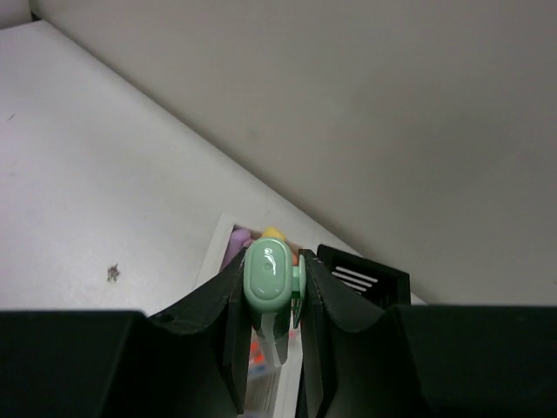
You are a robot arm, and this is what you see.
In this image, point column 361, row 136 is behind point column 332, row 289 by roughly 34 cm.
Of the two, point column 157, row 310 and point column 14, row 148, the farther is point column 14, row 148.
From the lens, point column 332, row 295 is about 9 cm away.
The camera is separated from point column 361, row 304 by 8 cm.
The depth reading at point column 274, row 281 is 11 cm.
